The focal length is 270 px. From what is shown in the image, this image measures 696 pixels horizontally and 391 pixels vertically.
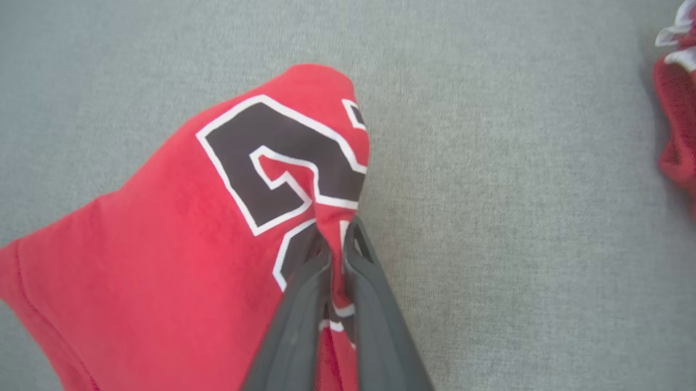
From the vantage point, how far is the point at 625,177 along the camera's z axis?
15.3cm

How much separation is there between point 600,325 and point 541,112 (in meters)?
0.131

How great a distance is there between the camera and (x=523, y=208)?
154mm

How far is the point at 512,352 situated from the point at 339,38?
0.768 feet

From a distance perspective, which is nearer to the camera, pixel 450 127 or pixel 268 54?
pixel 450 127

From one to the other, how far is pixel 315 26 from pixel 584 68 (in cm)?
19.3

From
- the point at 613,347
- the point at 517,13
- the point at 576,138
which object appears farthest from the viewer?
the point at 517,13

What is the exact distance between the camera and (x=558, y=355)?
5.52 inches

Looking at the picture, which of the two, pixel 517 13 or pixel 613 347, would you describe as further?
pixel 517 13

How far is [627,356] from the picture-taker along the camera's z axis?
13.6 centimetres

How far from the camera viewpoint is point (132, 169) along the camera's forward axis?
0.184 m

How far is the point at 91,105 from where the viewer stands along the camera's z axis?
20.1cm

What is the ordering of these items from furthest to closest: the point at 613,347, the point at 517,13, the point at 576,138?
1. the point at 517,13
2. the point at 576,138
3. the point at 613,347

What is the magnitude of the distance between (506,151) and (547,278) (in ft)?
0.256

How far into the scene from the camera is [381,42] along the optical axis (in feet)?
0.622

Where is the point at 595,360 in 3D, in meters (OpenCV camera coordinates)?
(0.137, 0.081, 0.138)

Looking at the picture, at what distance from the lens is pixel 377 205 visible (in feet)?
0.532

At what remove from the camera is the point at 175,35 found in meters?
0.211

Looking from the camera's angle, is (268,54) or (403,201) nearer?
(403,201)

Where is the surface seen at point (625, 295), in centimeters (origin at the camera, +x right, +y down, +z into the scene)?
(15.7, 4.6, 14.1)

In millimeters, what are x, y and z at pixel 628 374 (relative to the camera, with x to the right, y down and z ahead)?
(156, 90, 135)

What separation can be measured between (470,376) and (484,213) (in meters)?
0.093

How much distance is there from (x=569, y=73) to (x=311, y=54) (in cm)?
17.9
